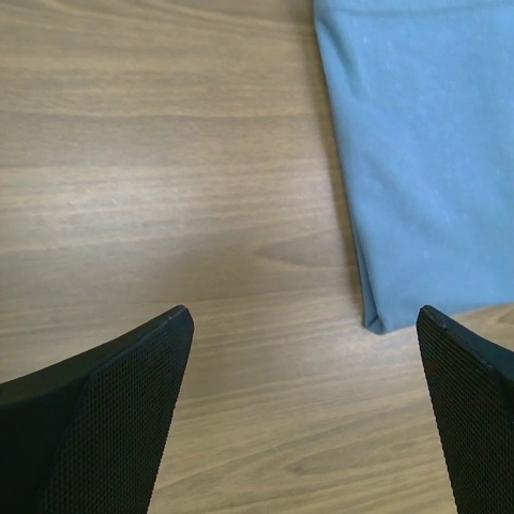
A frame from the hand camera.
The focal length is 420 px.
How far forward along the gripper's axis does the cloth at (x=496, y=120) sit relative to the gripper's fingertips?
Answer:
178 millimetres
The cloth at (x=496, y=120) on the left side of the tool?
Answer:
no
